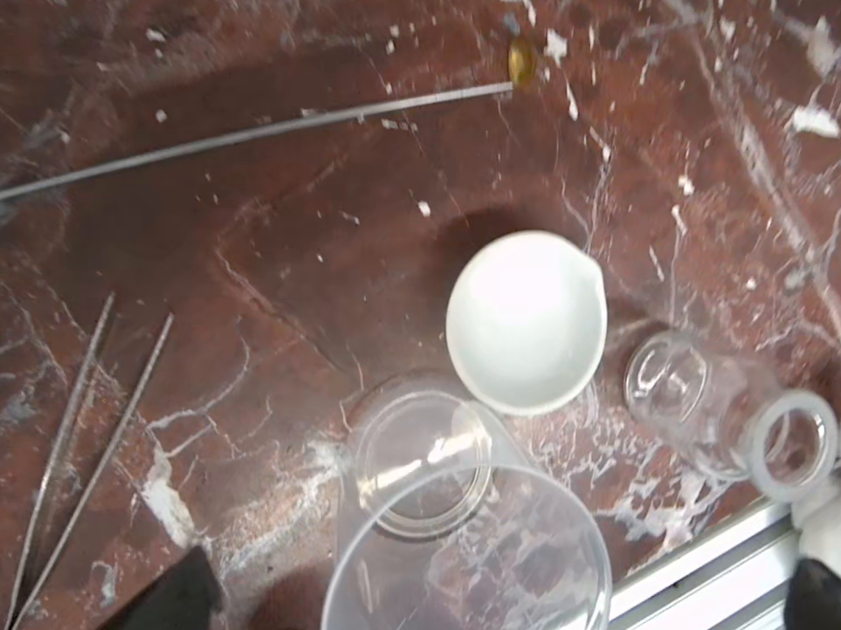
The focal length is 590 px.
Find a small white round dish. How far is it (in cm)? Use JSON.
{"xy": [521, 318], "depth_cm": 23.5}
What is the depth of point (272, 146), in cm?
21.8
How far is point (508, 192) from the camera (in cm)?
24.3
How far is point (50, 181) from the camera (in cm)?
19.6
